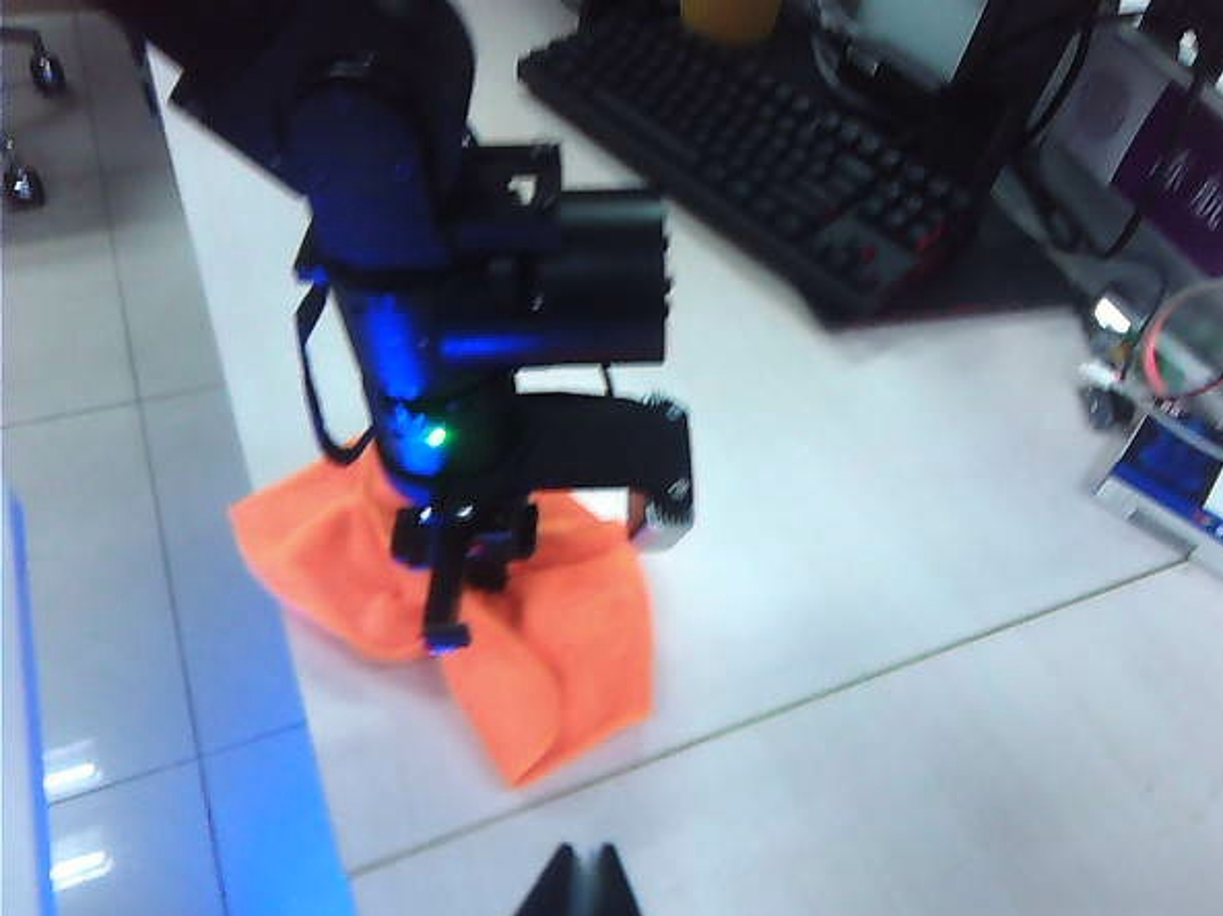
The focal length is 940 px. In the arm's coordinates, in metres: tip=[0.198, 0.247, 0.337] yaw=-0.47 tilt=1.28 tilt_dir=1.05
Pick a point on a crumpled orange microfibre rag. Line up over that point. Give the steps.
Crumpled orange microfibre rag: at (526, 642)
Where the gripper would land: below the picture
Gap right in the picture ≈ -0.014 m
Gap up in the picture ≈ 0.196 m
Picture right, in the arm's axes = (cos(yaw), sin(yaw)) = (cos(-0.47), sin(-0.47)) = (0.892, -0.453)
Picture up, in the arm's axes = (-sin(yaw), cos(yaw)) = (0.453, 0.892)
Move = gap right × picture right + gap up × picture up = -0.014 × (0.892, -0.453) + 0.196 × (0.453, 0.892) = (0.076, 0.181) m
Target = tip + move = (0.198, 0.247) + (0.076, 0.181) = (0.274, 0.428) m
Distance to move = √(0.076² + 0.181²) = 0.196 m
Already lined up (within 0.02 m)? 0.196 ≥ 0.02, so no
